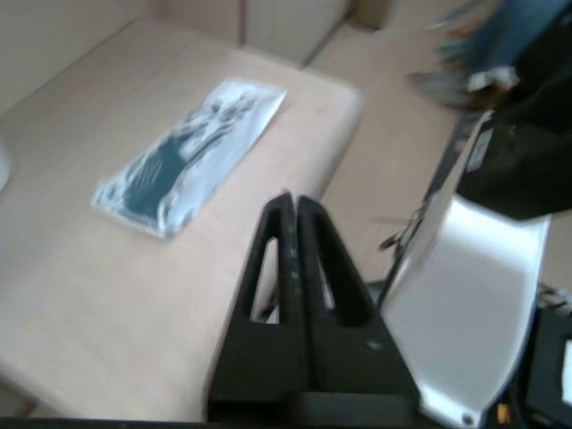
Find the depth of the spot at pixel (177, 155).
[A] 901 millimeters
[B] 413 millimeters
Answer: B
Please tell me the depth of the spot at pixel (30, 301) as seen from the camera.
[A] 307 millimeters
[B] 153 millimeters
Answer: A
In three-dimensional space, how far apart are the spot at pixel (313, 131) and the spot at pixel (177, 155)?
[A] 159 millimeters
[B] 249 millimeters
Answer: A
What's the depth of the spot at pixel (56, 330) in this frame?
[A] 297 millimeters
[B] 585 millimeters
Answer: A
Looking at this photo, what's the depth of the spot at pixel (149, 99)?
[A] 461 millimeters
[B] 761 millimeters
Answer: A
